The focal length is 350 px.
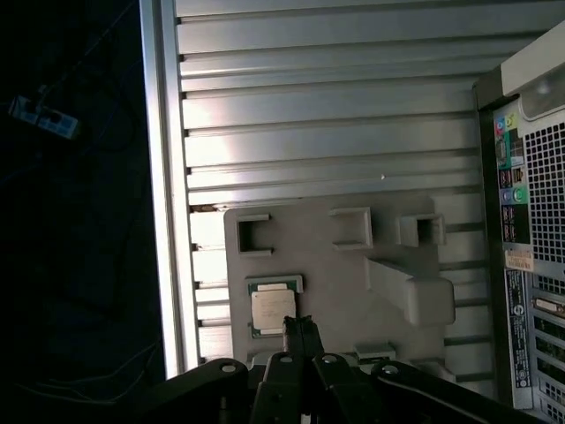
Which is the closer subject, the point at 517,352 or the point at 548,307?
the point at 548,307

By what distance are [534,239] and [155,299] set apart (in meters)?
1.138

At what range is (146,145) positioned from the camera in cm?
120.6

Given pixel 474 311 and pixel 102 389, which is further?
pixel 102 389

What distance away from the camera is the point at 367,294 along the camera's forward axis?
1.185 ft

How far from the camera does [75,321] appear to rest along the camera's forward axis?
1.203 metres

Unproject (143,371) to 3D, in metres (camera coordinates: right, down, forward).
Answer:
(-0.474, 0.528, 1.200)

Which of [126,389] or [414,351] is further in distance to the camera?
[126,389]

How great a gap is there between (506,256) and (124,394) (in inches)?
50.75

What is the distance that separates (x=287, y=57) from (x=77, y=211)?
1.103 metres

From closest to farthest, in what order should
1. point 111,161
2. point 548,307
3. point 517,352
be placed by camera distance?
point 548,307 → point 517,352 → point 111,161

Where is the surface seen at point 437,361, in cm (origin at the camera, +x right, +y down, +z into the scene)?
(16.3, 14.9, 36.0)

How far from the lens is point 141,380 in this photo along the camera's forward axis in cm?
120.1

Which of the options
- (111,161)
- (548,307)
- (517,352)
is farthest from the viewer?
(111,161)

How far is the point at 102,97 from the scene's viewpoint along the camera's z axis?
1.206 metres

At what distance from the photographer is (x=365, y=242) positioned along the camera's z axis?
0.325 metres

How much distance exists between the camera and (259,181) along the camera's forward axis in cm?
36.8

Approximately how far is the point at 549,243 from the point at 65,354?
1414mm

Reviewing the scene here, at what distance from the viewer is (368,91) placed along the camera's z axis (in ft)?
1.204

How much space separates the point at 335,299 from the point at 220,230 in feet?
0.457

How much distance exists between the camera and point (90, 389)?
121.0 cm

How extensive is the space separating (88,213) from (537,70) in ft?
4.175

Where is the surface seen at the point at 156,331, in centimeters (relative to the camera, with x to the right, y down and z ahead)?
(-42.7, 38.9, 119.8)
